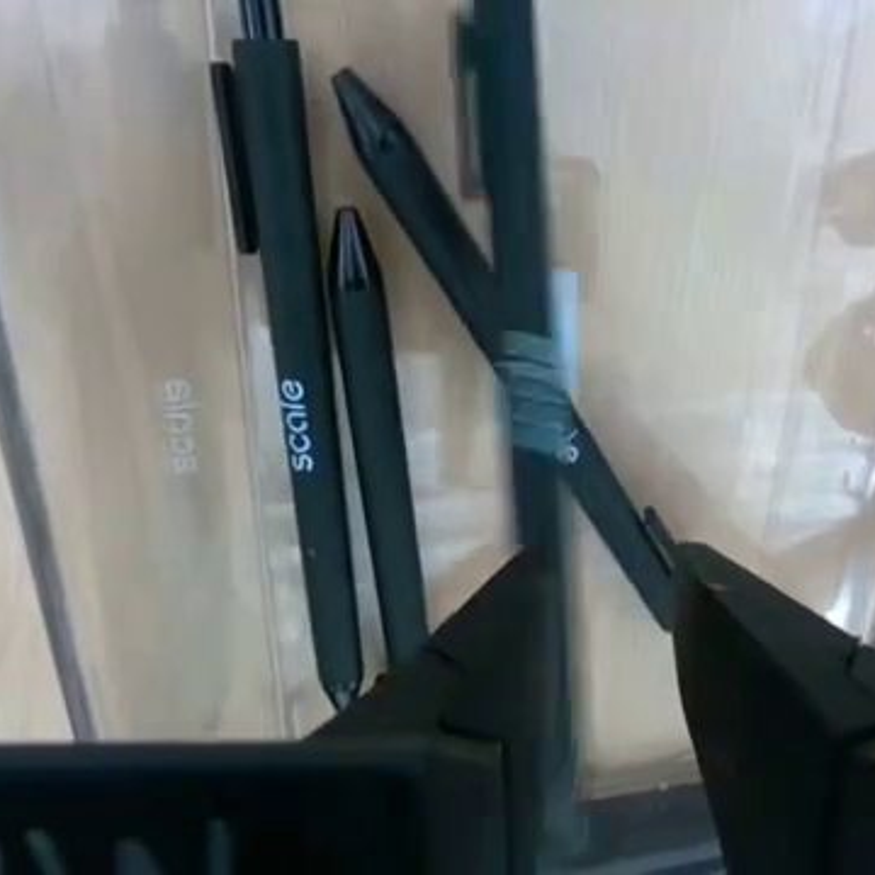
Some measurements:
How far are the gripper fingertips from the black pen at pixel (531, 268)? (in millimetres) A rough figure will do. 69 mm.
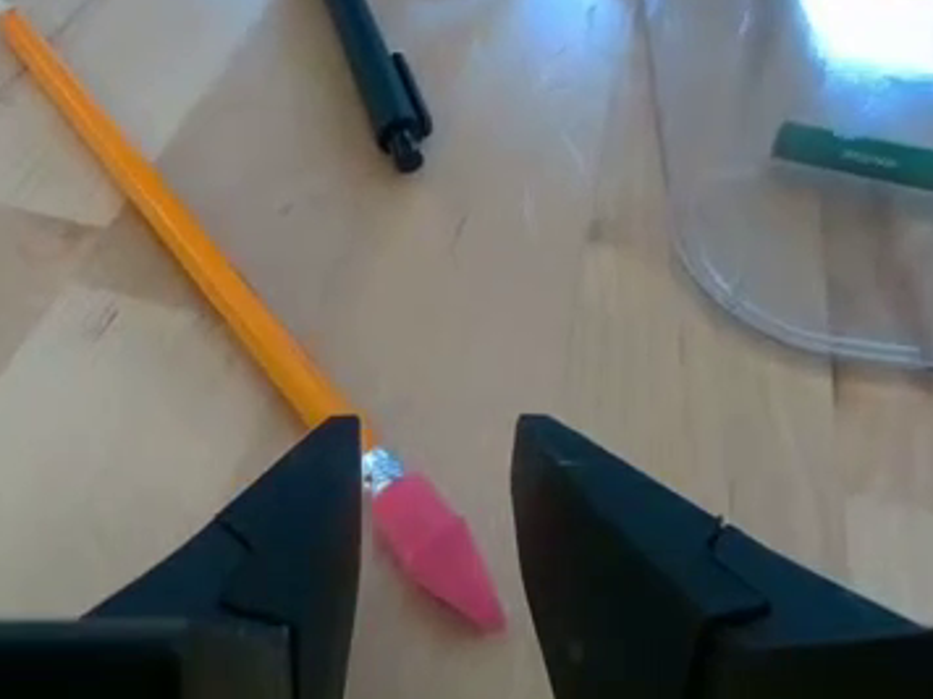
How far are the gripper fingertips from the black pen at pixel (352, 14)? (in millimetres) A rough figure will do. 142 mm.
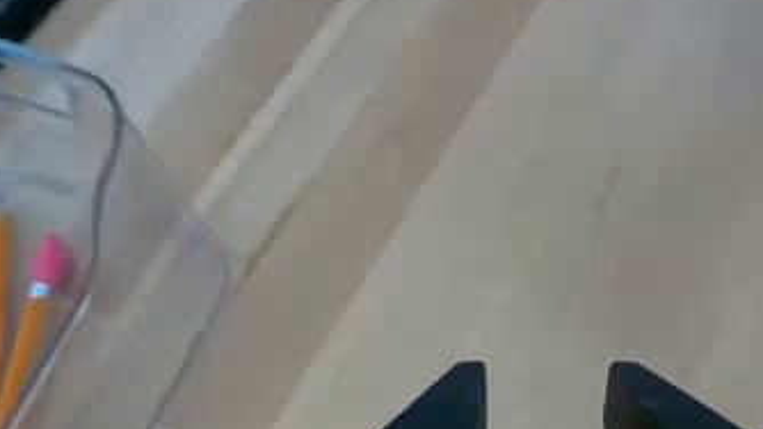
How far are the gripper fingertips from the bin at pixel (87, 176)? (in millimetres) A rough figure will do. 325 mm.
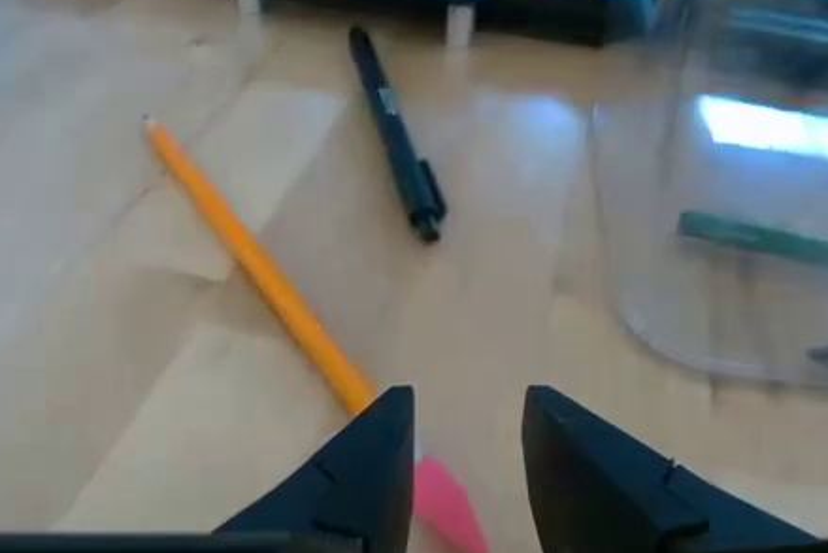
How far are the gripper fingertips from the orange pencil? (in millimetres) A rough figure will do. 98 mm.
